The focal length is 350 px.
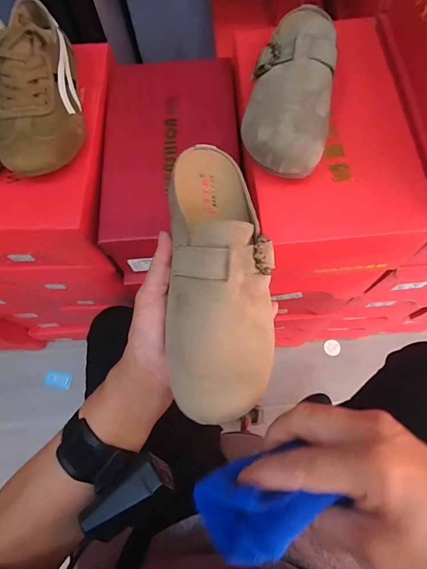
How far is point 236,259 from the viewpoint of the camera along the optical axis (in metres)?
0.242

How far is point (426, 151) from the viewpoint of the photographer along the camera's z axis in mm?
377

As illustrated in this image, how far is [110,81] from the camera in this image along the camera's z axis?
1.610 feet

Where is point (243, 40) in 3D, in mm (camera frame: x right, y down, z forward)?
(40, -322, 456)

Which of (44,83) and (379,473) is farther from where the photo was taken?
(44,83)

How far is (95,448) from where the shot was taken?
280mm

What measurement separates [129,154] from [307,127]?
0.763 feet

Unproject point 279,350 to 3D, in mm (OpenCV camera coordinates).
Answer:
(190, 191, 1000)

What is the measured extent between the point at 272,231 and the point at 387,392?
13.40 inches

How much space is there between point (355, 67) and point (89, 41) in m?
0.381

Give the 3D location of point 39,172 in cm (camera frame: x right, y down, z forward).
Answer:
(-20.6, -13.3, 41.3)

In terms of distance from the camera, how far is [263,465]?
0.210 metres

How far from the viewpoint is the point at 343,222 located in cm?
36.6

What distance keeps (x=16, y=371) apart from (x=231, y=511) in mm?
1018

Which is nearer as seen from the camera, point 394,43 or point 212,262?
point 212,262

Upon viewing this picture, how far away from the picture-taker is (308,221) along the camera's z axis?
14.53 inches

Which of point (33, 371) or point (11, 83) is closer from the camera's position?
point (11, 83)

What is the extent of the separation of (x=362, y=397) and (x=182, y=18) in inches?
34.64

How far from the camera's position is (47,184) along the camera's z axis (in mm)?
438

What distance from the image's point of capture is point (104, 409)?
0.286 metres

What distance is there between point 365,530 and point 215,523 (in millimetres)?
87

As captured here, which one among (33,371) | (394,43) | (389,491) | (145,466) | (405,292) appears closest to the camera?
(389,491)

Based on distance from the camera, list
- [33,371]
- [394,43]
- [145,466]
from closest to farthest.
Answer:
1. [145,466]
2. [394,43]
3. [33,371]
